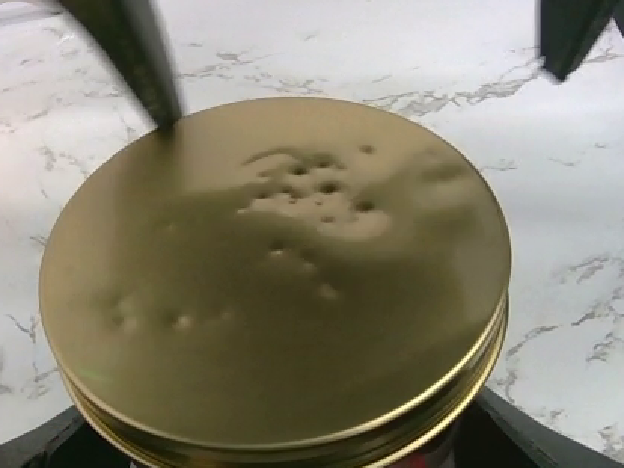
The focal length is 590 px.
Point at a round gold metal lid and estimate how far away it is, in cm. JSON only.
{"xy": [273, 274], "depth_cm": 9.8}
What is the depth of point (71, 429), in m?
0.109
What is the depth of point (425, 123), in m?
0.226
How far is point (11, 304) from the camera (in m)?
0.191
